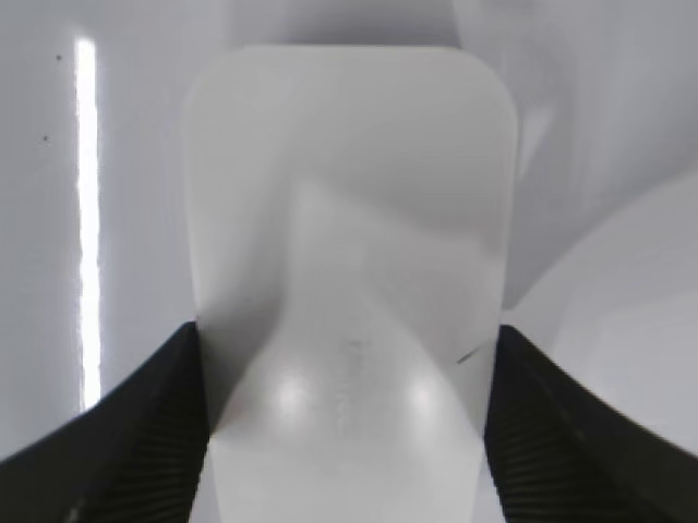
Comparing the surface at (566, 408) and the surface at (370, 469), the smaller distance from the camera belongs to the surface at (566, 408).
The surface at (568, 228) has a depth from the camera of 4.8 inches.
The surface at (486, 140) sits 3.7 inches from the camera.
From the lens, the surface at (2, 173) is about 5.2 inches away.
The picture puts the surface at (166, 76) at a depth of 4.7 inches.
